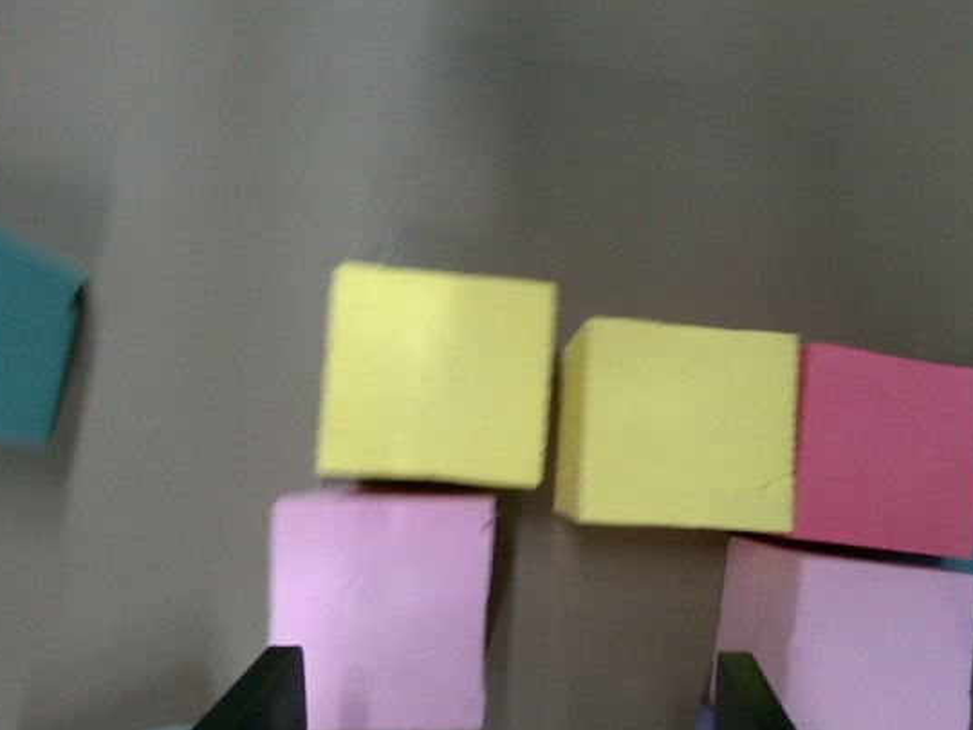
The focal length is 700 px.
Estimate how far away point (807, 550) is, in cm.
21.9
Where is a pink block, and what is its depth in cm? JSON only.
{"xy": [379, 577], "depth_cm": 18.8}
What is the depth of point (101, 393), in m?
0.242
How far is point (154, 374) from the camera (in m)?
0.244
